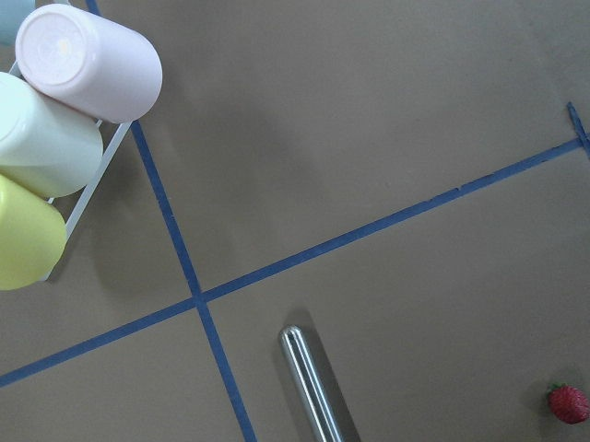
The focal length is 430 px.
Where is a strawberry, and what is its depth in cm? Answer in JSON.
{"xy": [568, 402], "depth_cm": 36.1}
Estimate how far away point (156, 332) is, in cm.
39.3
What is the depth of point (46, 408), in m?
0.39
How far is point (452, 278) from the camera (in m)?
0.40
